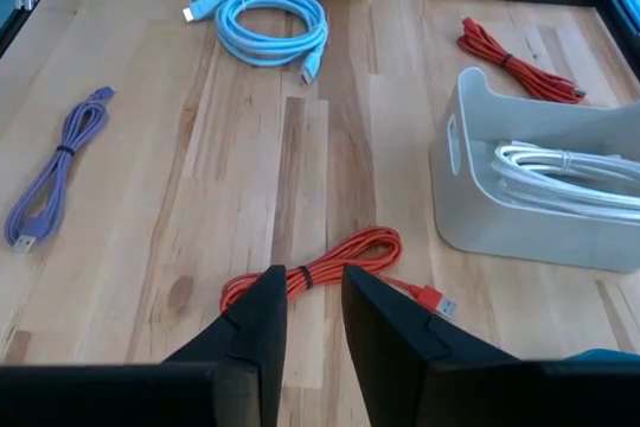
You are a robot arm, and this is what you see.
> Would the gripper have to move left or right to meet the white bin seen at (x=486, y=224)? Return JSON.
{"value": "right"}
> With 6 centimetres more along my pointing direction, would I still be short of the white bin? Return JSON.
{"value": true}
